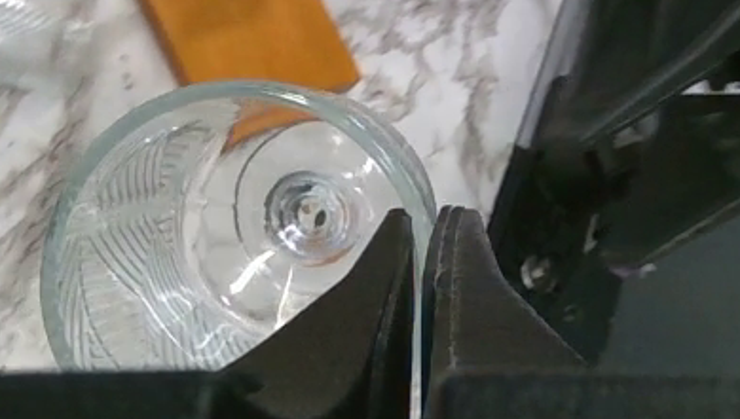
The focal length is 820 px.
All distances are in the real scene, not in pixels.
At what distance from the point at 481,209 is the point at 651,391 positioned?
590 mm

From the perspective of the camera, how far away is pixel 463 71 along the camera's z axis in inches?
25.87

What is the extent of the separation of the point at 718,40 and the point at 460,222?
11.4 cm

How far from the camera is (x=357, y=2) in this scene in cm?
62.9

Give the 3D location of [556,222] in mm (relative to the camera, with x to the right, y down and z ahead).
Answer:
(148, 10, 638)

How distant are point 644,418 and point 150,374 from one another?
0.020 metres

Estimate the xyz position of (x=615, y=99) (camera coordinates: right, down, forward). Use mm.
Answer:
(67, -30, 215)

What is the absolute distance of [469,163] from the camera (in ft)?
2.059

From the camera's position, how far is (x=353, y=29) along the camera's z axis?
61.7 centimetres

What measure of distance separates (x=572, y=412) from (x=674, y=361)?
0.675 metres

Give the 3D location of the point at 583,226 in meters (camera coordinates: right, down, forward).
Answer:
(0.172, 0.014, 0.648)

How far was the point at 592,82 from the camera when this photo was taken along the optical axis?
0.222m

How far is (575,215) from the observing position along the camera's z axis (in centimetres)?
64.7

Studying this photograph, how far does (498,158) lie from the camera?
642 millimetres

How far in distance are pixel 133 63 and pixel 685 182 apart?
1.246ft

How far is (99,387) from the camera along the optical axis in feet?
0.118

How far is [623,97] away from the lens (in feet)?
0.701
